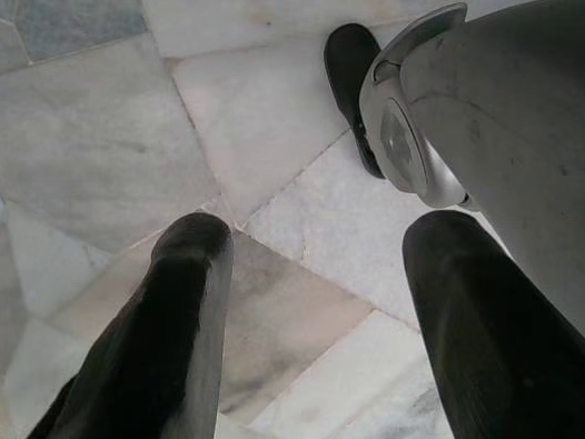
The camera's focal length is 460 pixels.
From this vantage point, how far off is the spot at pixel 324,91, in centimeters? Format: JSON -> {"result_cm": 56.4}
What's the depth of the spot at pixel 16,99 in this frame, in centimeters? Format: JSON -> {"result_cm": 59.4}
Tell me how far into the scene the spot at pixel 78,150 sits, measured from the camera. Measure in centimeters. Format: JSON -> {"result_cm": 61.2}
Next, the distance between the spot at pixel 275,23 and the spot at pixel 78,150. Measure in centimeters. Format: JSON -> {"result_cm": 31.5}
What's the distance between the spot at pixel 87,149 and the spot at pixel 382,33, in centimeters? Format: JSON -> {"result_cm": 41.4}
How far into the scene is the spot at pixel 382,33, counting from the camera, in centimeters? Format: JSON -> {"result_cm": 53.6}
